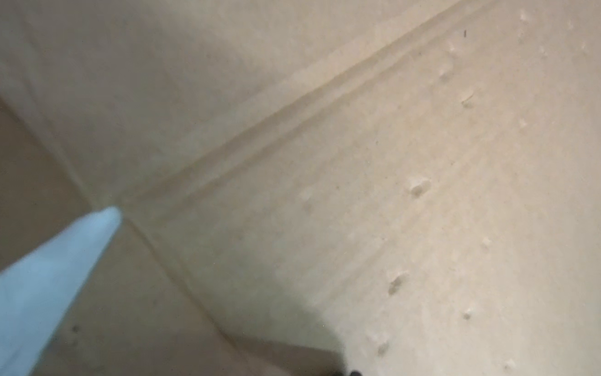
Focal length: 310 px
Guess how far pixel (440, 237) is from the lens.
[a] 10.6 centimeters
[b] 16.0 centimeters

a

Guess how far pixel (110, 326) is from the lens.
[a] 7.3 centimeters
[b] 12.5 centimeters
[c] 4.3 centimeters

a

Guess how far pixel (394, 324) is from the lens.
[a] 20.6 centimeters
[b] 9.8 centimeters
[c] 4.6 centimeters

b

